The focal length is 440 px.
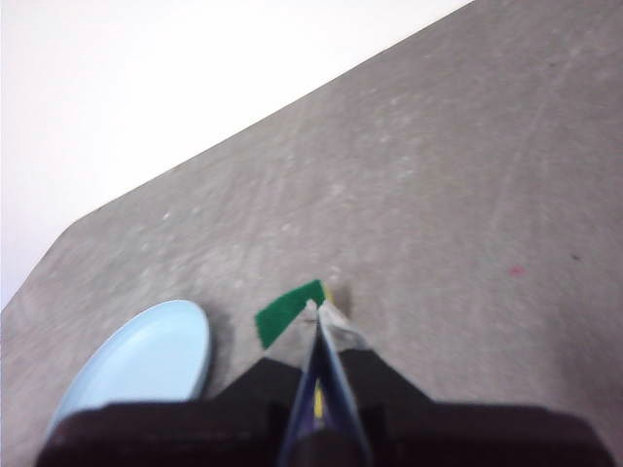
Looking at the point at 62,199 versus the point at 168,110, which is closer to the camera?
the point at 168,110

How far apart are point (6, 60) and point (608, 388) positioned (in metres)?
0.978

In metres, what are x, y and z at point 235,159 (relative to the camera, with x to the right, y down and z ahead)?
(-0.146, -0.128, 0.763)

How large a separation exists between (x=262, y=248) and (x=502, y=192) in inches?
10.55

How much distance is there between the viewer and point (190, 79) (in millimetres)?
785

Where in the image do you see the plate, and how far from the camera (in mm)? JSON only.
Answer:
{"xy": [147, 365], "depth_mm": 467}

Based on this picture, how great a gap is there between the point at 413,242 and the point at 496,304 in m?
0.100

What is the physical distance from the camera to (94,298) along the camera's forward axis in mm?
675

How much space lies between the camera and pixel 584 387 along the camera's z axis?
0.235 m

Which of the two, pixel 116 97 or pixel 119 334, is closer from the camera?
pixel 119 334

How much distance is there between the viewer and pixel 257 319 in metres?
0.367

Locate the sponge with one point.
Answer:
(287, 311)

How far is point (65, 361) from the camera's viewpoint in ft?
1.915

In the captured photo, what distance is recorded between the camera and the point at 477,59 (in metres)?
0.537

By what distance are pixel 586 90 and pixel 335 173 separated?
266 millimetres

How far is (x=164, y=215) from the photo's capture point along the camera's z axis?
29.87 inches

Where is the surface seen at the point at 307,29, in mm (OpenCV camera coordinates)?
(-20, -329, 715)

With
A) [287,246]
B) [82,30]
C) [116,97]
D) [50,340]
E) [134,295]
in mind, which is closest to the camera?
[287,246]

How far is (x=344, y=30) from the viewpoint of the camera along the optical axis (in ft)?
2.334
